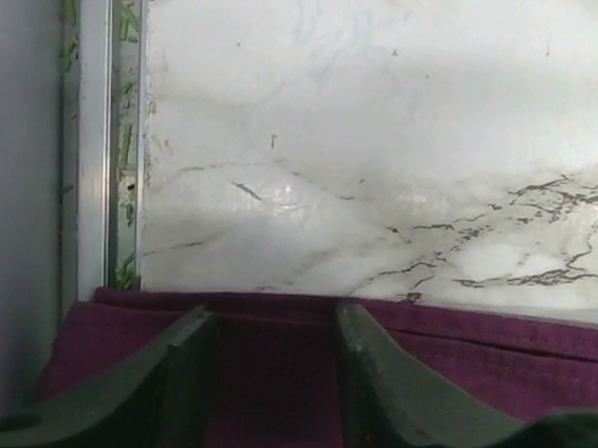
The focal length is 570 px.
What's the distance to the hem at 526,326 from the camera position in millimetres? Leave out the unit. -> 144
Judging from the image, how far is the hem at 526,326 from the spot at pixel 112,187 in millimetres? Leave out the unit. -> 127
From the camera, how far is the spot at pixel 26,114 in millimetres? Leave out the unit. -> 166
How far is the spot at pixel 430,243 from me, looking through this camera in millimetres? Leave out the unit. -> 150
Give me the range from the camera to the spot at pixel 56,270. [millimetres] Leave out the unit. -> 193
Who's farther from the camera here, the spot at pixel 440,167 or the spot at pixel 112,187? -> spot at pixel 112,187
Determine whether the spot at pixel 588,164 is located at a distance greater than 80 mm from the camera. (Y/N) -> Y
